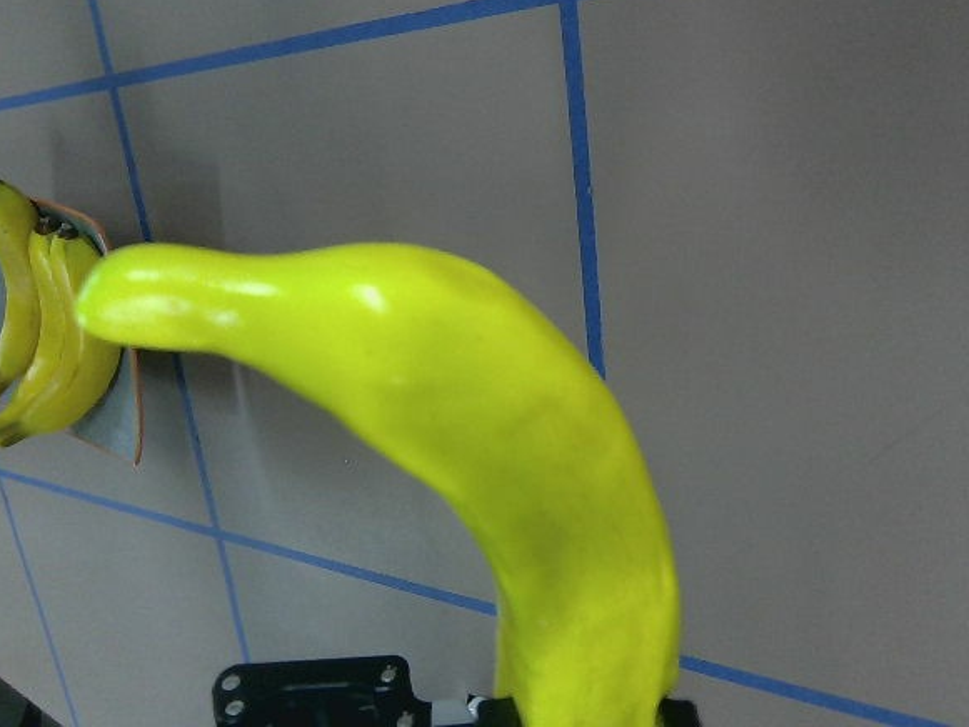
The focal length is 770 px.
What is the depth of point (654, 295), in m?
0.42
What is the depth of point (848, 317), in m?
0.37
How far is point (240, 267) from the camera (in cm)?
11.6
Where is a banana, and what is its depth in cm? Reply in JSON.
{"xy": [406, 339], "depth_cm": 11.3}
